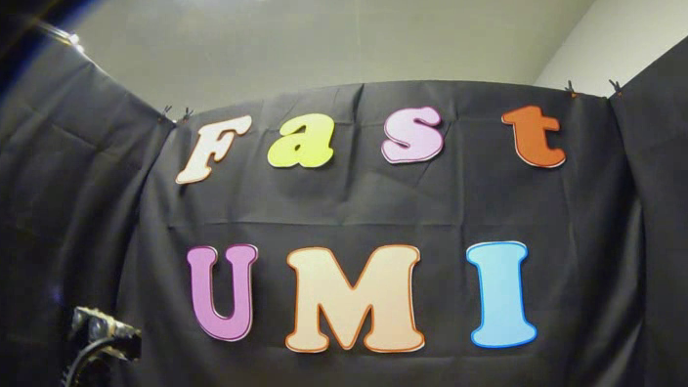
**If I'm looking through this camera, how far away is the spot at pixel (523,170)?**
~83.6 cm

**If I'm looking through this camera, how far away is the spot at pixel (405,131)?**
~100.6 cm

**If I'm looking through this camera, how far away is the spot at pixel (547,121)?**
~90.2 cm

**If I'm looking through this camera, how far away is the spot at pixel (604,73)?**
~112.3 cm

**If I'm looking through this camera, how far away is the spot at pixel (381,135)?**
~102.3 cm

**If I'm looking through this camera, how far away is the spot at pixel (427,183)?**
~89.5 cm

